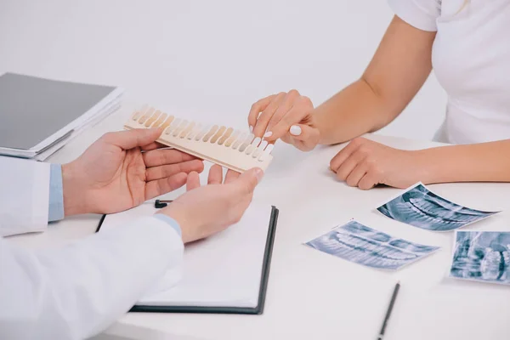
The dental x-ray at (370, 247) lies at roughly 55.2 inches from the camera.
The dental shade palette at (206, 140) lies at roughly 60.6 inches from the camera.
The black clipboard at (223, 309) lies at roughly 50.5 inches from the camera.
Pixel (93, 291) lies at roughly 48.7 inches from the camera.
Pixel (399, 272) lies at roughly 53.3 inches from the camera.
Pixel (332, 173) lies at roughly 63.5 inches from the camera.
